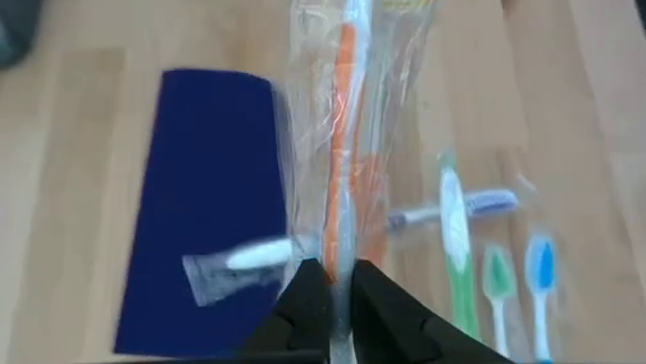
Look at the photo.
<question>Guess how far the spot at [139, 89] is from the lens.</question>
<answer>29.4 centimeters</answer>
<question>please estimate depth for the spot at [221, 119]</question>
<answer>28.2 centimeters</answer>
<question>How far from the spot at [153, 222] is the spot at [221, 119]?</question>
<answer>8.2 centimeters</answer>
